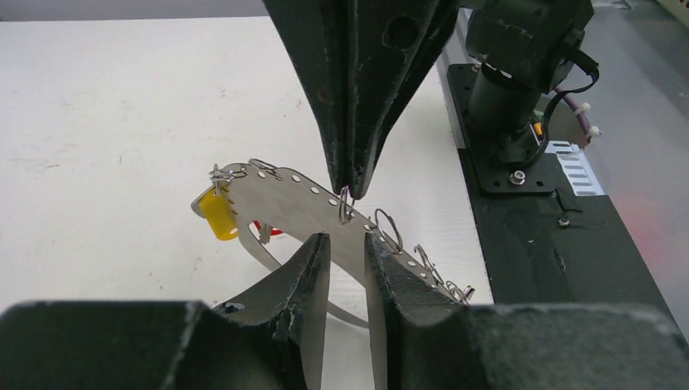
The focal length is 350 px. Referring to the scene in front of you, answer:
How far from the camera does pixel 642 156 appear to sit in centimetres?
34.8

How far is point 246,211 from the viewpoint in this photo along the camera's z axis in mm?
191

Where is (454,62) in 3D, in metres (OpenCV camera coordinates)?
(0.133, -0.172, 0.444)

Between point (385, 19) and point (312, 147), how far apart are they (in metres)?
0.280

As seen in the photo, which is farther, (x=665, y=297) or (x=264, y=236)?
(x=665, y=297)

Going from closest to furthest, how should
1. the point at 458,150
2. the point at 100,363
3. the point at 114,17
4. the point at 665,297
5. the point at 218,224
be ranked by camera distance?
the point at 100,363 < the point at 218,224 < the point at 665,297 < the point at 458,150 < the point at 114,17

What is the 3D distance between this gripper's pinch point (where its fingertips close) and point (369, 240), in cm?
1.8

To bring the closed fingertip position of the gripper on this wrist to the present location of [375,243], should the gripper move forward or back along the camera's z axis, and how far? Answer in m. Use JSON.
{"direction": "back", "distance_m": 0.020}

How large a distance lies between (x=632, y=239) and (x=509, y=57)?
0.185 metres

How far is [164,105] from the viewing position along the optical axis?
40.1cm

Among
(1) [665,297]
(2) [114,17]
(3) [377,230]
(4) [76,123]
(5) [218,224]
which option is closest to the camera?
(3) [377,230]

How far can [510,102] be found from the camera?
324 millimetres

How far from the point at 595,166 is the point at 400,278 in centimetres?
33.9

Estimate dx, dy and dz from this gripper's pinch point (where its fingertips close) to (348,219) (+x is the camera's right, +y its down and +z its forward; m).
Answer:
(0.001, -0.009, 0.012)

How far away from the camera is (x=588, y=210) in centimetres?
31.1

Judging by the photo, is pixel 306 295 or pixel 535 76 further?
pixel 535 76

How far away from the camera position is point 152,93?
1.353 ft

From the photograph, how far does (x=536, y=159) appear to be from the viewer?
1.085 ft

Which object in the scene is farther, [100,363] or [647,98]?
[647,98]

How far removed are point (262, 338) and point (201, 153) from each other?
0.340 meters

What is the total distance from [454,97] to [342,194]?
0.299 meters

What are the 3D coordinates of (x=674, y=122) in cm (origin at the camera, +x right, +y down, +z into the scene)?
(35.0, -8.2, 37.5)

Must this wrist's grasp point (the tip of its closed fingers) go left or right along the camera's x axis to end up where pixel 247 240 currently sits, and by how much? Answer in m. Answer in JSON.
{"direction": "left", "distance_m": 0.061}

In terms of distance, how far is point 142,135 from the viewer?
1.226ft

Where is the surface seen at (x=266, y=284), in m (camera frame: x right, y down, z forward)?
(-0.021, 0.022, 0.090)

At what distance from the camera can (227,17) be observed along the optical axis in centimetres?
51.1

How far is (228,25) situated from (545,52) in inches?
16.46
